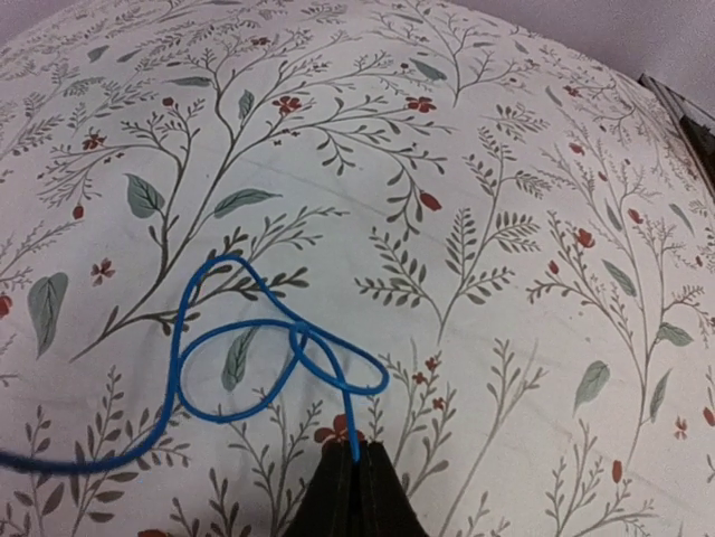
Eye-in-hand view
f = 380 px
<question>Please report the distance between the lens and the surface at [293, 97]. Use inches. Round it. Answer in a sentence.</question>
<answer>The camera is separated from the surface at [293, 97] by 8 inches.</answer>
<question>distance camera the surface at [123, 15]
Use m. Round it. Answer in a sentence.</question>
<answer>The surface at [123, 15] appears at a camera distance of 0.27 metres.</answer>
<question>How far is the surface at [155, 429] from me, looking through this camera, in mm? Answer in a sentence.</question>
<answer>The range from the camera to the surface at [155, 429] is 94 millimetres.</answer>
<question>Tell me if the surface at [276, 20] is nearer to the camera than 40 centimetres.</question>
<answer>yes</answer>
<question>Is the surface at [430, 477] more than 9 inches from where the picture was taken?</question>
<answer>no</answer>
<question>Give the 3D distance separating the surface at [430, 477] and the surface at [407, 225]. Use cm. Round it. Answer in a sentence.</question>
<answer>The straight-line distance between the surface at [430, 477] and the surface at [407, 225] is 9 centimetres.</answer>
